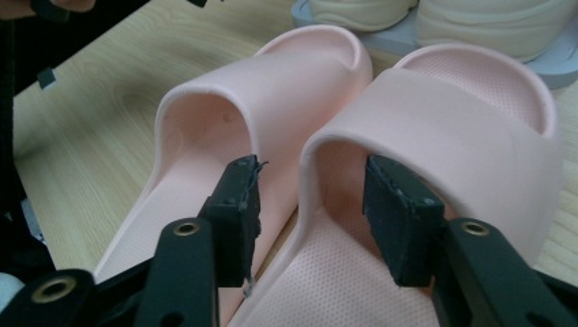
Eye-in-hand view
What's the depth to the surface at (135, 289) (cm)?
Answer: Looks like 6.6 cm.
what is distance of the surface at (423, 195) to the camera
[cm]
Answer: The camera is 7.3 cm from the surface at (423, 195).
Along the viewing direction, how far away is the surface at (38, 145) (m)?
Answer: 0.309 m or so.
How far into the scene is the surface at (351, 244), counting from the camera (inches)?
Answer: About 6.0 in from the camera.
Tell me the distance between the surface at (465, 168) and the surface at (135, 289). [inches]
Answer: approx 4.4 in
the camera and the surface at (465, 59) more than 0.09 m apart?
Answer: yep
